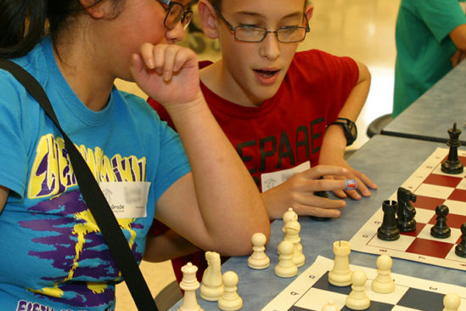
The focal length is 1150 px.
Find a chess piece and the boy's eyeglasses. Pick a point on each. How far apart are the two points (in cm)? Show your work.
Chess piece: pixel (188, 296), depth: about 140.0 cm
Boy's eyeglasses: pixel (262, 31), depth: about 179.4 cm
Offset in the image plane: about 36.8 cm
Depth offset = 179.4 - 140.0 = 39.4 cm
Straight-line distance = sqrt(offset in the image plane^2 + depth offset^2) = sqrt(36.8^2 + 39.4^2) = 53.9 cm
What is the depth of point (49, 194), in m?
1.481
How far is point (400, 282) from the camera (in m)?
1.465
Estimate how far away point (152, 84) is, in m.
1.584
